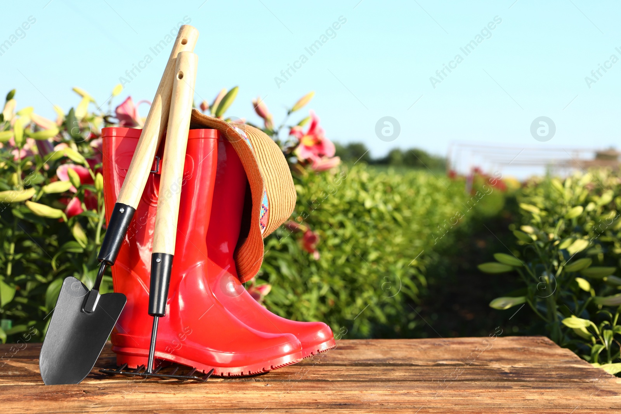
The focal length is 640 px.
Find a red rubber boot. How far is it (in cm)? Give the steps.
Pixel: (188, 284)
Opposite edges: (129, 130), (216, 373)
Size in pixels = √((216 − 129)² + (373 − 130)²) = 258 px
Real size ≈ 36.9 cm
Depth = focal length × real size ÷ size in pixels = 640 × 36.9 ÷ 258 = 91.5 cm
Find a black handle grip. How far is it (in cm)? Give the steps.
Pixel: (160, 283)
Opposite edges: (156, 315), (163, 253)
Size in pixels = √((163 − 156)² + (315 − 253)²) = 62 px
Real size ≈ 8.2 cm
Depth = focal length × real size ÷ size in pixels = 640 × 8.2 ÷ 62 = 84.6 cm
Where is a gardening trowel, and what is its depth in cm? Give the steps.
Pixel: (74, 298)
Opposite edges: (59, 382), (191, 27)
Size in pixels = √((191 − 59)² + (382 − 27)²) = 379 px
Real size ≈ 51.2 cm
Depth = focal length × real size ÷ size in pixels = 640 × 51.2 ÷ 379 = 86.5 cm
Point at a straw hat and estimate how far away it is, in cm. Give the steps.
Pixel: (261, 185)
Opposite edges: (246, 125), (258, 271)
Size in pixels = √((258 − 246)² + (271 − 125)²) = 146 px
Real size ≈ 21.7 cm
Depth = focal length × real size ÷ size in pixels = 640 × 21.7 ÷ 146 = 95.1 cm
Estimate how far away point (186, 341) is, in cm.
89.4
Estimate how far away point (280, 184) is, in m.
0.977
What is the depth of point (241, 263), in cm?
100.0
